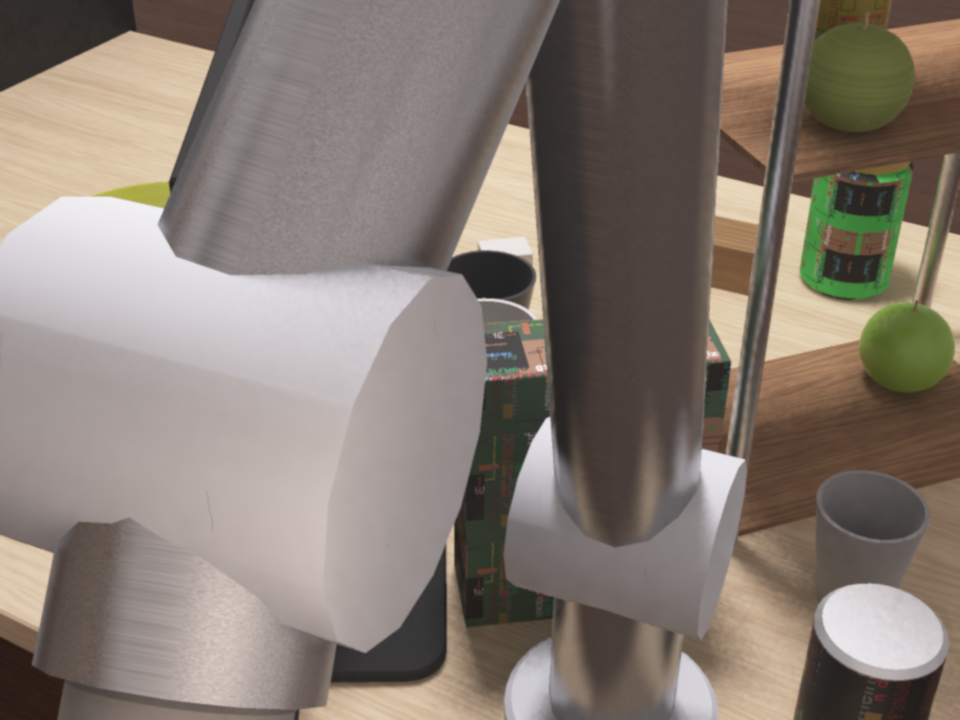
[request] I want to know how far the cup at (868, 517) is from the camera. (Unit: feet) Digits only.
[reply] 3.1
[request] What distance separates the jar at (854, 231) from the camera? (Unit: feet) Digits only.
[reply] 4.0
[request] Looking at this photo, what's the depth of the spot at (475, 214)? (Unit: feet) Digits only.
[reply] 4.5
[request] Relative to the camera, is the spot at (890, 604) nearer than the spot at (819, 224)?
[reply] yes
